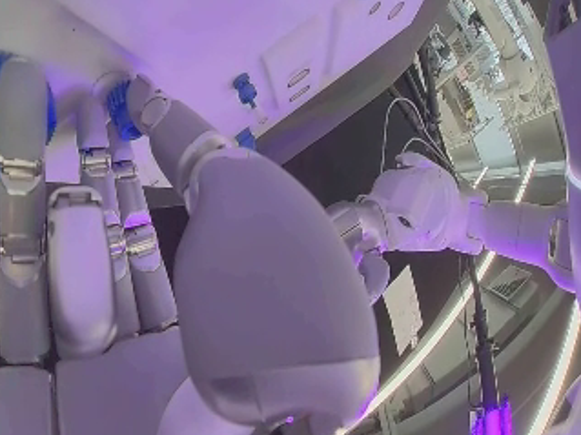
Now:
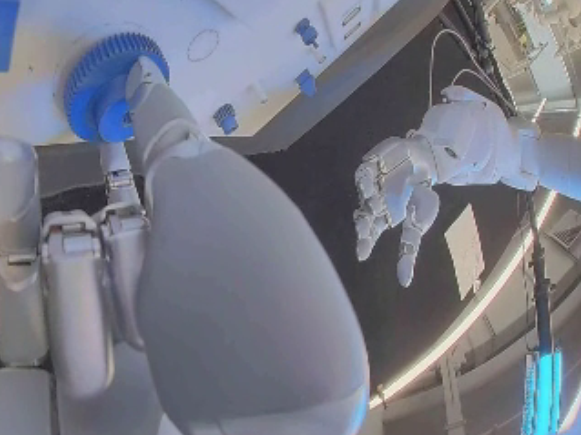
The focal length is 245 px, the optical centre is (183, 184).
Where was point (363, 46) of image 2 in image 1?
[310, 111]
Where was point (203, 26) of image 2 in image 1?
[107, 64]
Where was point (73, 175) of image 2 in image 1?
out of view
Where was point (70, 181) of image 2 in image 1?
out of view
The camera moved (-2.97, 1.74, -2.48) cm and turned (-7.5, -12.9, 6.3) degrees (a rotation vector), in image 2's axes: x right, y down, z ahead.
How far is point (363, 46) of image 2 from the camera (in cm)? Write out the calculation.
Same point in image 1: (310, 111)
Lens distortion: too large to triangulate
Estimated depth ~ 30.7 cm
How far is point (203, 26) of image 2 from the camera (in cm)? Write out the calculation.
Same point in image 1: (107, 64)
Lens distortion: too large to triangulate
Estimated depth ~ 13.5 cm
